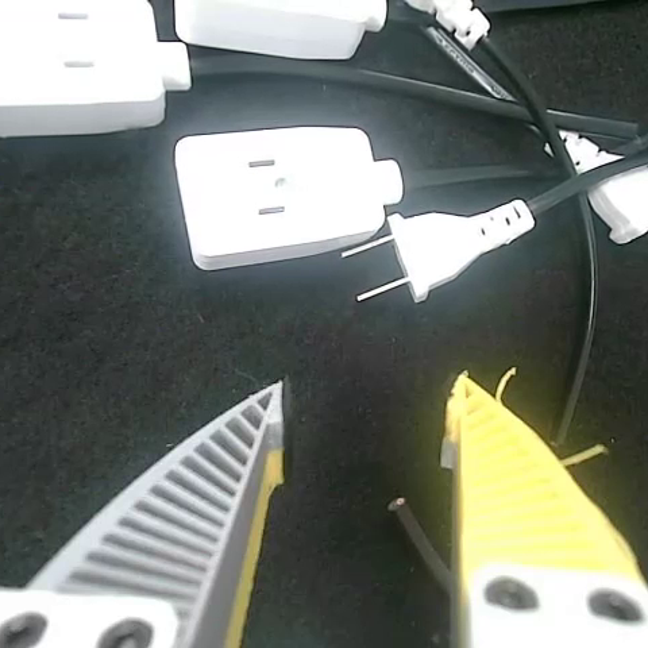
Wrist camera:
From where the picture was taken, the black mat at pixel 61,404 is about 15.4cm away.
The 3D distance between the black mat at pixel 61,404 and the loose plug at pixel 446,249 comes to 10.6cm.
The true width of the white outlet socket at pixel 277,193 is 3.2cm.
The estimate for the length of the white outlet socket at pixel 277,193 is 5.6cm.
